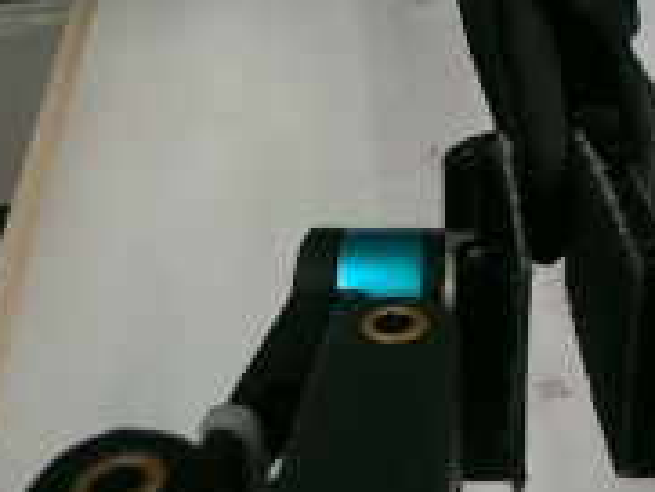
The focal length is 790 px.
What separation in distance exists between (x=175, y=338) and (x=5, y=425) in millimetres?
51

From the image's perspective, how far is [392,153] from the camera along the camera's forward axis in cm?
28.5

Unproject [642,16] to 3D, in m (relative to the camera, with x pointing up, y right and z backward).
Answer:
(0.097, 0.132, -0.309)

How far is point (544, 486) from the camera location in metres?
0.208

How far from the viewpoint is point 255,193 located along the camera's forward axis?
0.934 feet

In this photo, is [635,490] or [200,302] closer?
[635,490]

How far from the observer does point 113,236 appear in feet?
0.934

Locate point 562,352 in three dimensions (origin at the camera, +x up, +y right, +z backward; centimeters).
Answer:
(-3.2, 6.9, -22.8)

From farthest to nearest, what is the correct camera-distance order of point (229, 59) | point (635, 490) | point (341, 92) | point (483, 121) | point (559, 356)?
point (229, 59)
point (341, 92)
point (483, 121)
point (559, 356)
point (635, 490)

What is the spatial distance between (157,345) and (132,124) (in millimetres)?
101

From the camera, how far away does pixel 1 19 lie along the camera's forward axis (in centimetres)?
142.2

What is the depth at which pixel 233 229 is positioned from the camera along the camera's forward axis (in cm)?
27.7

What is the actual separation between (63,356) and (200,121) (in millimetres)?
102

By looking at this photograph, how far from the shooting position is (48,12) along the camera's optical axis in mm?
1411

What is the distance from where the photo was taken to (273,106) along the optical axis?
0.310 m

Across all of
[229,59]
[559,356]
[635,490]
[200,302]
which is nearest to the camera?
[635,490]

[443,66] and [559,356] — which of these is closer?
[559,356]

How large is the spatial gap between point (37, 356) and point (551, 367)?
155 millimetres

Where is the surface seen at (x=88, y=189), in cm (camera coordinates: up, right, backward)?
(2.1, -8.4, -30.0)

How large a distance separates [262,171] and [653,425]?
223 mm

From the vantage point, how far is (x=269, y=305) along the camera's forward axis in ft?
0.841

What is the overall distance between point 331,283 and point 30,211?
23.8cm

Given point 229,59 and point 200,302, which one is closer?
point 200,302
